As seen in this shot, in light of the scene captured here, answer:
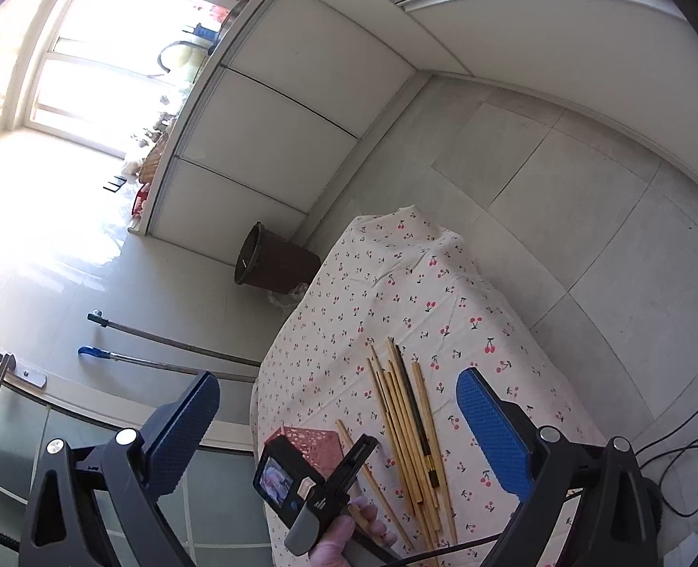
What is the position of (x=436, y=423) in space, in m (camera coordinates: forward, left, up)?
(0.306, -0.103, -0.162)

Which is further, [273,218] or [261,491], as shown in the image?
[273,218]

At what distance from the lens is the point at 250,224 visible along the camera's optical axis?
1.246 metres

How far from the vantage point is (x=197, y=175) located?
103.0cm

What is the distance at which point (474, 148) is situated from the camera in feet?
2.421

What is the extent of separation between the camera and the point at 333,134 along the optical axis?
3.553ft

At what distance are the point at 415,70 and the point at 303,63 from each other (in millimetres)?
453

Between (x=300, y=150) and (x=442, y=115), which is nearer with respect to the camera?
(x=442, y=115)

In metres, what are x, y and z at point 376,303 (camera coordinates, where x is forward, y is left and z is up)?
(0.454, -0.043, -0.030)

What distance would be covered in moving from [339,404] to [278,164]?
97.7 cm

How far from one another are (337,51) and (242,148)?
1.754 ft

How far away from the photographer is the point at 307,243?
4.598ft

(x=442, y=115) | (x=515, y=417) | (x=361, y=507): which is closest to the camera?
(x=515, y=417)

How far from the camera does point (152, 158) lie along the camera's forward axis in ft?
3.276

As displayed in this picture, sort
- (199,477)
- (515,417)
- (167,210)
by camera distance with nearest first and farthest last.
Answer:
(515,417)
(199,477)
(167,210)

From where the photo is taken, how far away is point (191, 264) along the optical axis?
1.185 meters

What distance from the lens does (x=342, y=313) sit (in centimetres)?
51.6

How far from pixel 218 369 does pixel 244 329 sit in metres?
0.240

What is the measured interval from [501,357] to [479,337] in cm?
3.8

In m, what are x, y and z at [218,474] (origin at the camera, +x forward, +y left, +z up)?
(0.552, 0.311, -0.458)

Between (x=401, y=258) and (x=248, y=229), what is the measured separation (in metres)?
0.991

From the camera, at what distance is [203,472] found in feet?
1.745

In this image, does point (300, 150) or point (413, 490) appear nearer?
point (413, 490)
